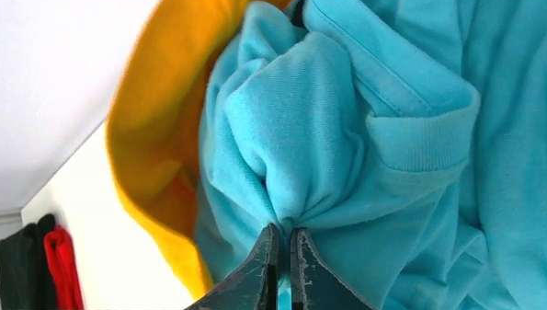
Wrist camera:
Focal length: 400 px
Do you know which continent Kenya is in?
Africa
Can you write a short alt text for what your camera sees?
A black gripper pinching crumpled turquoise cloth beside a yellow-orange one.
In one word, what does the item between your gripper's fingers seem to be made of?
Fabric
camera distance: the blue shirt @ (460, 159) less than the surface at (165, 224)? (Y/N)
Y.
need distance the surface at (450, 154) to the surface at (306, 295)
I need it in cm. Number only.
8.4
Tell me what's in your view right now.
My gripper is at a bunched-up turquoise cloth, with a yellow-orange cloth next to it and black and red items off to the left on a white surface.
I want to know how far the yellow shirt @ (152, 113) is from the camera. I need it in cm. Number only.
18.2
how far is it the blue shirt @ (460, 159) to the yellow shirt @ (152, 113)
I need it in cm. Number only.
13.0
